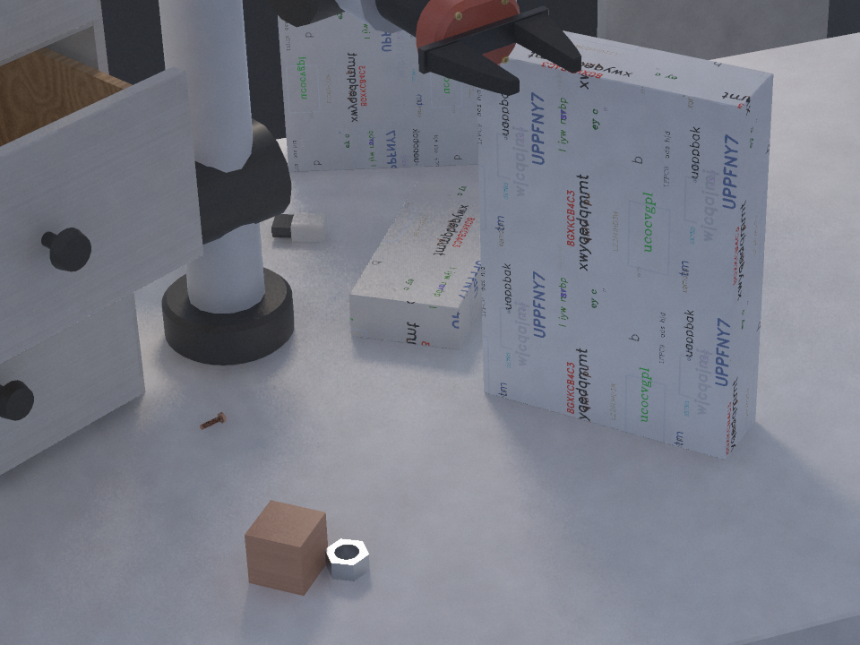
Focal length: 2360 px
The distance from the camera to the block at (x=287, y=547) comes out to 4.9 feet.
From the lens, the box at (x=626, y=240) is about 5.2 feet away.
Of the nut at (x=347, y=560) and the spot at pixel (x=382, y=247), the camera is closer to the nut at (x=347, y=560).
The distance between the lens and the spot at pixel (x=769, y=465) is 5.3 feet.
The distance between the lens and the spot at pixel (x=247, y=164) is 5.6 feet.
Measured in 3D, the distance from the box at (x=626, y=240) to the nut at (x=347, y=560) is 0.9 feet.
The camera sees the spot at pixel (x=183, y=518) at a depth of 5.2 feet.
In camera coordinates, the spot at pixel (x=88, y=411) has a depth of 5.5 feet.
